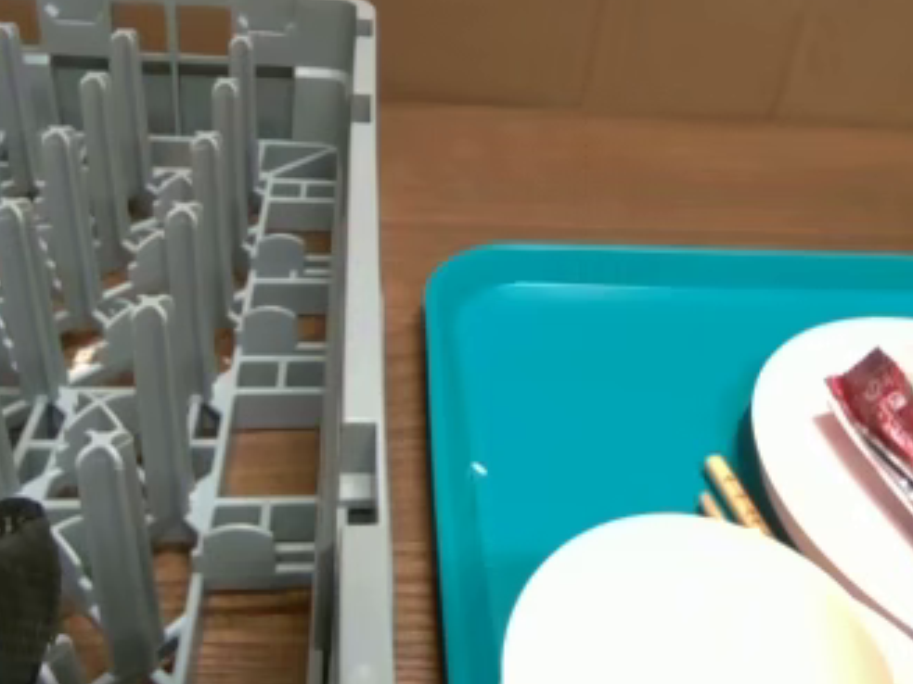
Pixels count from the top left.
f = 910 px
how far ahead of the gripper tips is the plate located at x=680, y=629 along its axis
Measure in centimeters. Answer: 5
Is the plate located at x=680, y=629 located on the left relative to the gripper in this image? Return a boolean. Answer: false
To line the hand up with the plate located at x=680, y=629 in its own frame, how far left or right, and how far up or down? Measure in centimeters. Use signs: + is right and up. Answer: 4, -7
